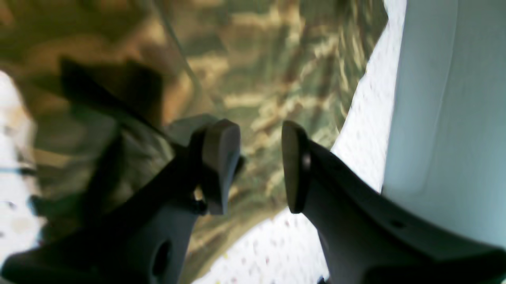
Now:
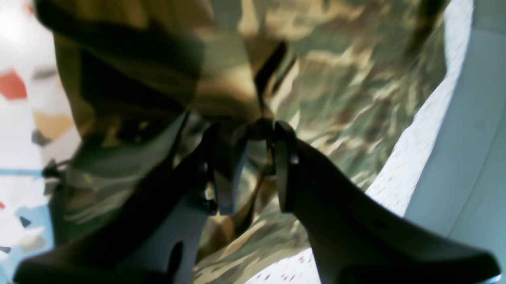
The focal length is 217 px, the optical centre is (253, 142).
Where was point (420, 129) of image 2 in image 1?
[376, 81]
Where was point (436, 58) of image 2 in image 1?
[373, 7]
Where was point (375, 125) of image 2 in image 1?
[324, 81]
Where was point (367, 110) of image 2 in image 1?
[313, 67]
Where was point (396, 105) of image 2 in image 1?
[341, 60]
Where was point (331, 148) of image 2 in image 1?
[283, 109]
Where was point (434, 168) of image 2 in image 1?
[400, 116]
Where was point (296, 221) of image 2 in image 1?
[269, 184]
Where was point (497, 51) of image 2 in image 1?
out of view
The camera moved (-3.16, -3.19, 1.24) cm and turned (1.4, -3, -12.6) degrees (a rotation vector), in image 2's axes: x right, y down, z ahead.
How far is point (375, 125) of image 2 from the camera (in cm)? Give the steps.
Match in image 1: (324, 81)
Lens distortion: small
With the camera's turn undone = (324, 81) rotated by (-1.4, 3, 12.6) degrees = (348, 104)
Parallax in x = 348 − 375 = -27 px
Pixels from centre = 348 − 253 = 95 px
Depth = (focal length × move right − pixels from centre × move ahead) ÷ parallax = (217 × (-3.16) − 95 × 1.24) ÷ (-27) = (-685.72 − 117.8) ÷ (-27) = -803.52 ÷ (-27) = 29.8 cm
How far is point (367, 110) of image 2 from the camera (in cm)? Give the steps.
Match in image 1: (313, 67)
Lens distortion: small
With the camera's turn undone = (313, 67) rotated by (-1.4, 3, 12.6) degrees = (339, 88)
Parallax in x = 339 − 367 = -28 px
Pixels from centre = 339 − 253 = 86 px
Depth = (focal length × move right − pixels from centre × move ahead) ÷ parallax = (217 × (-3.16) − 86 × 1.24) ÷ (-28) = (-685.72 − 106.64) ÷ (-28) = -792.36 ÷ (-28) = 28.3 cm
